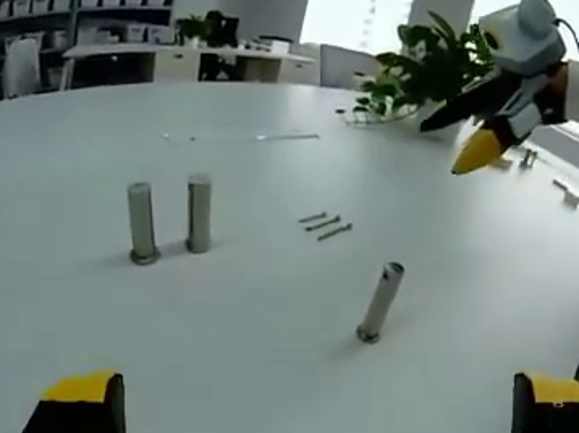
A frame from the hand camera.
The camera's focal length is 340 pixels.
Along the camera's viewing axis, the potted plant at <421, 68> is 81.7 cm out.
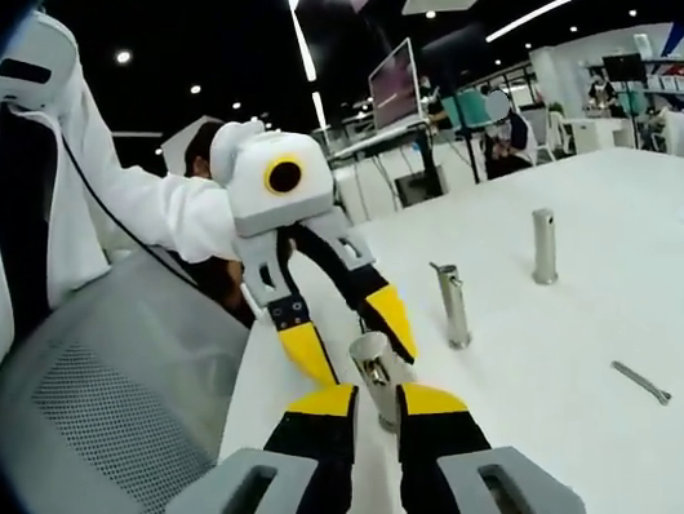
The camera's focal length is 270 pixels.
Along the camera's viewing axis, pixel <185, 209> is 27.4 cm out.
